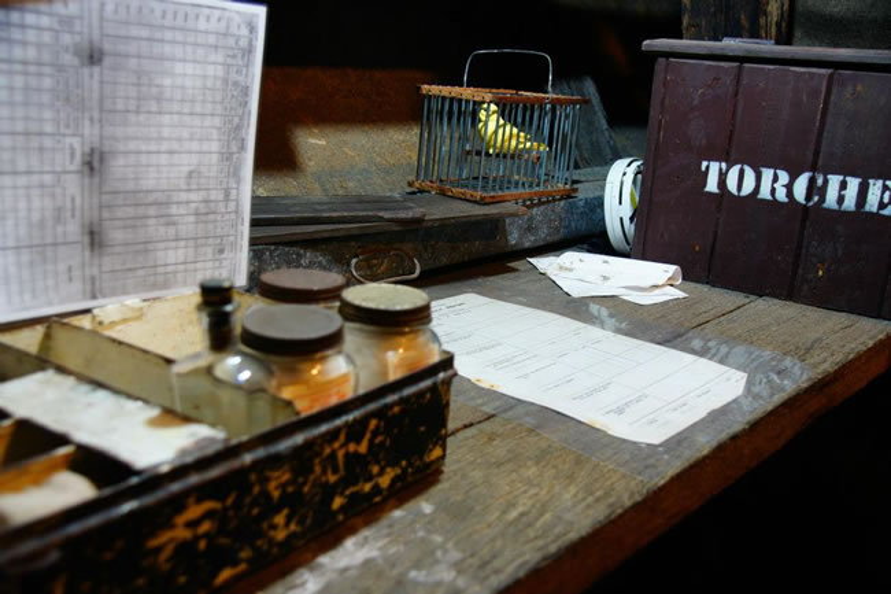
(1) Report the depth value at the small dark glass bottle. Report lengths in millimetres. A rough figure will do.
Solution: 812
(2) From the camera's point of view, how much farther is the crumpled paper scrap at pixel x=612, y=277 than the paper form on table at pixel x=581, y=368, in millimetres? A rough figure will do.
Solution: 281
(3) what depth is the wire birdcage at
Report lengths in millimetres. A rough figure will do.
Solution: 1410
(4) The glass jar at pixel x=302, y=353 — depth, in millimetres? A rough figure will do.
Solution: 796
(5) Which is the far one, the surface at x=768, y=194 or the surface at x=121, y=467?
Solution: surface at x=768, y=194
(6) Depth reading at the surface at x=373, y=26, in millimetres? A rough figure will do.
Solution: 1516
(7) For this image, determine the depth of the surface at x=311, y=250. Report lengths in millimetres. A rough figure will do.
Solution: 1175
